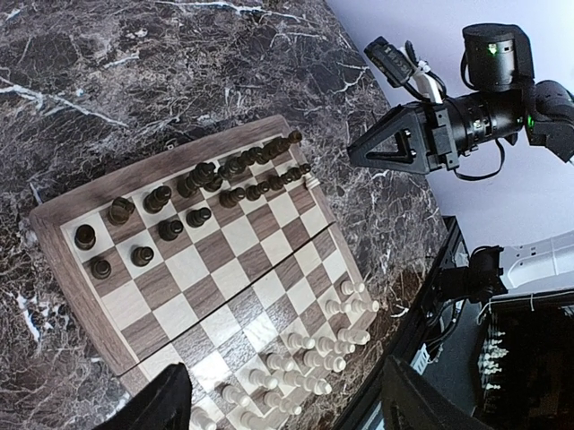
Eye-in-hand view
the board at [246, 279] L/R of the fingertips = Left
up-down alignment to the white pawn at [231, 394], tool frame = 6.0 in down
L/R of the white pawn at [231, 394] w.r.t. gripper = Left
forward gap from the gripper tips along the gripper's pointing direction to the board at [246, 279] = 6.6 in
the white pawn at [231, 394] depth along approach from the fingertips = 3.6 in
